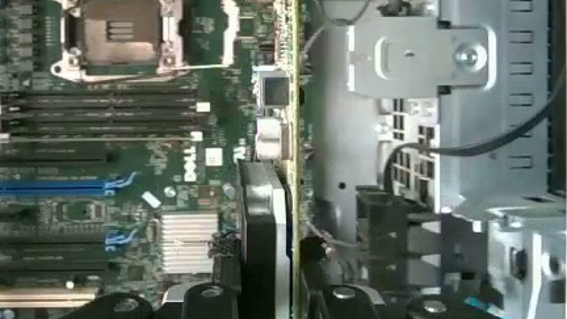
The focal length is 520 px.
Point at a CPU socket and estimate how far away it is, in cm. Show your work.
Position in the image: (120, 24)
Opposite edges: (61, 31), (179, 29)
Apparent size = √((179 - 61)² + (31 - 29)²) = 118 px
Actual size ≈ 8.7 cm
Depth = focal length · actual size / apparent size = 520 · 8.7 / 118 = 38.3 cm
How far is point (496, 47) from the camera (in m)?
0.311
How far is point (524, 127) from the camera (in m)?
0.285
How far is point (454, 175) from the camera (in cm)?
31.1
